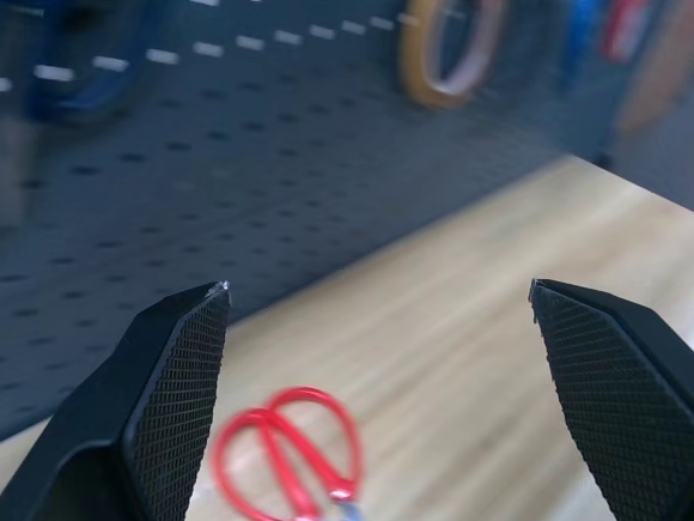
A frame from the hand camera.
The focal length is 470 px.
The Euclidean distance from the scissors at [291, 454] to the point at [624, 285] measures 13.4 inches.
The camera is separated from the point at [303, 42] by 10.2 inches.
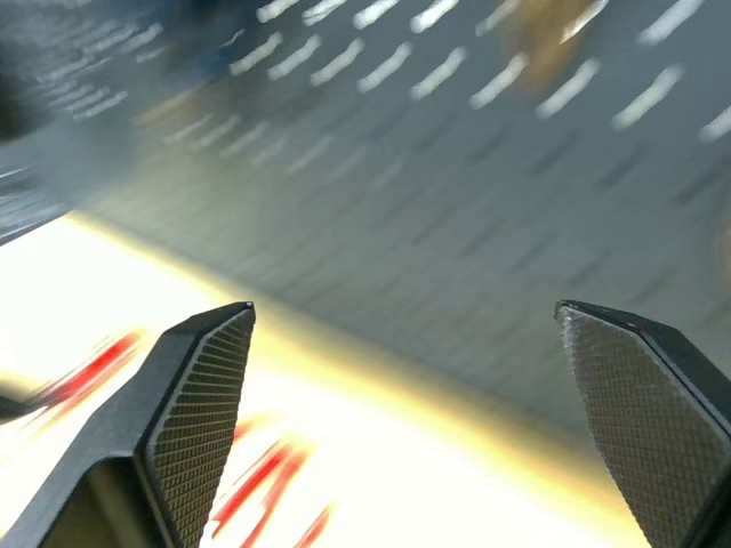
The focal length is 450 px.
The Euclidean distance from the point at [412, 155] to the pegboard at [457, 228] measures 1.5 inches.
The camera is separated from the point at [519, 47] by 5.6 inches.
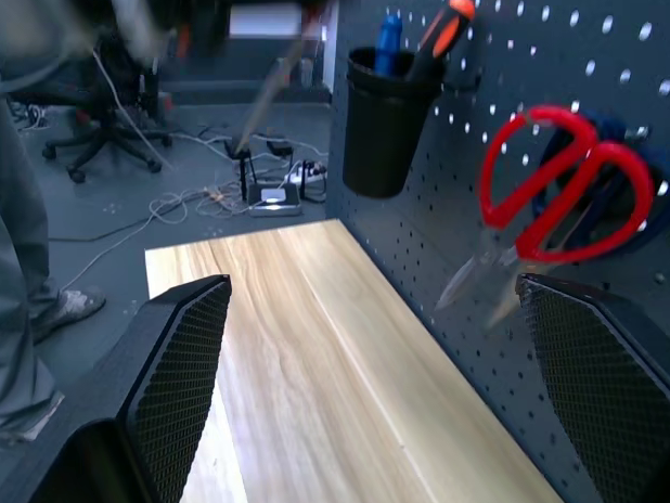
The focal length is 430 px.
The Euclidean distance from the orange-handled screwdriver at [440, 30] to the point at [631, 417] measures 12.2 inches.
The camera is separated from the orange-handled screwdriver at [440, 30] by 12.3 inches.
